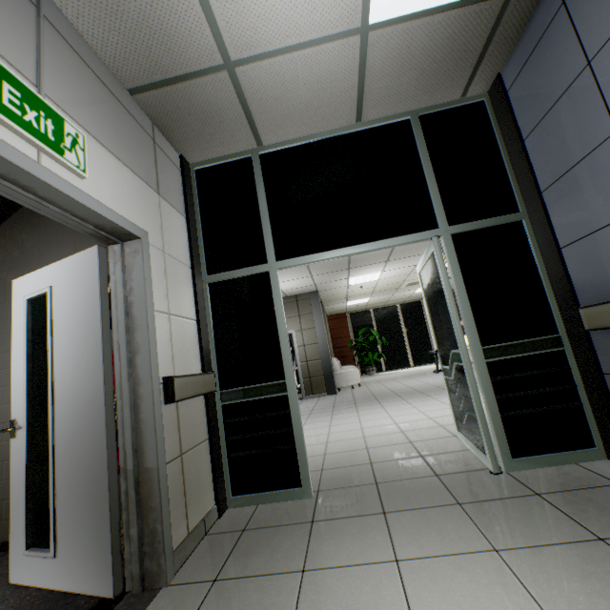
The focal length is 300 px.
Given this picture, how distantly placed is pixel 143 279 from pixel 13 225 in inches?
95.2

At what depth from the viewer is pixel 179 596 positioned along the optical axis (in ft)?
5.29

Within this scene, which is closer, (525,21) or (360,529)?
(360,529)

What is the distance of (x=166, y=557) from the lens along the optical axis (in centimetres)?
174

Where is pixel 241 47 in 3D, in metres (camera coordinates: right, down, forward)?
(-0.44, -1.80, 2.13)

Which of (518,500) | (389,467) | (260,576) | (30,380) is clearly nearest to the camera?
(260,576)

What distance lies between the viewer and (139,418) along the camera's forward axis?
1.88m

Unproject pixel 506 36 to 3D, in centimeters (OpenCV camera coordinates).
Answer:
(157, -210, 238)

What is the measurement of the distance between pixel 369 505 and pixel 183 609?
50.5 inches

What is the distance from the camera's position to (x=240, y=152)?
10.3 ft

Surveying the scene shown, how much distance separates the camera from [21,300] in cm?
230

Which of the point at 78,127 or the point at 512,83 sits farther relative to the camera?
the point at 512,83

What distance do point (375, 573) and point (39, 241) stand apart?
13.2 ft

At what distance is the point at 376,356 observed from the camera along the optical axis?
1547cm

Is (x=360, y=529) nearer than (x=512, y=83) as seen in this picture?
Yes

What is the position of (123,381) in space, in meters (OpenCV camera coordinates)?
(-1.13, 0.48, 1.90)

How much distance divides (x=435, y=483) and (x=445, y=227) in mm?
2140

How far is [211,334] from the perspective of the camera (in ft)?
9.34

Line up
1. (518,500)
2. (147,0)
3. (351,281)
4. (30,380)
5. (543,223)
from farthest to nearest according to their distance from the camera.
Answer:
(351,281), (543,223), (30,380), (518,500), (147,0)

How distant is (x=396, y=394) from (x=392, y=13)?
22.4 feet

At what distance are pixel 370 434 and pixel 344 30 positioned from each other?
4.23 m

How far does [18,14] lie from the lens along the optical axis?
1469 mm

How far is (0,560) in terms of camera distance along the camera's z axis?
2.34 meters
